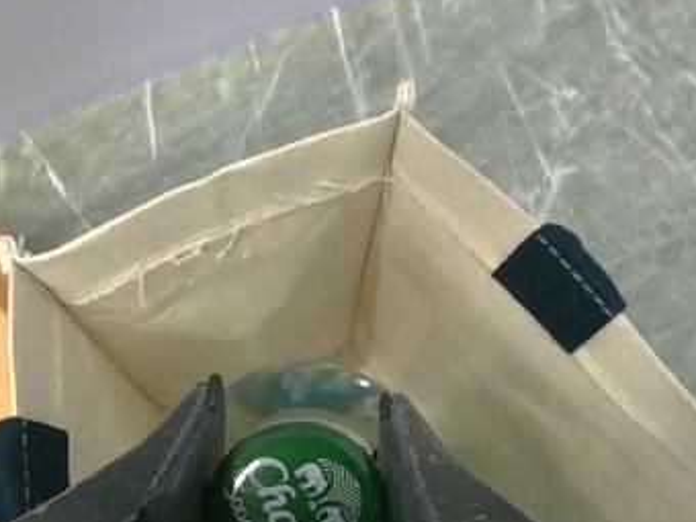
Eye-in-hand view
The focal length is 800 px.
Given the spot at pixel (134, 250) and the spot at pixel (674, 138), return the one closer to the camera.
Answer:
It looks like the spot at pixel (134, 250) is nearer.
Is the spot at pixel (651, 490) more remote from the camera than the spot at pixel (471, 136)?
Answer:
no
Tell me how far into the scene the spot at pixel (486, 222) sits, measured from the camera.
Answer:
The depth is 10.5 in.
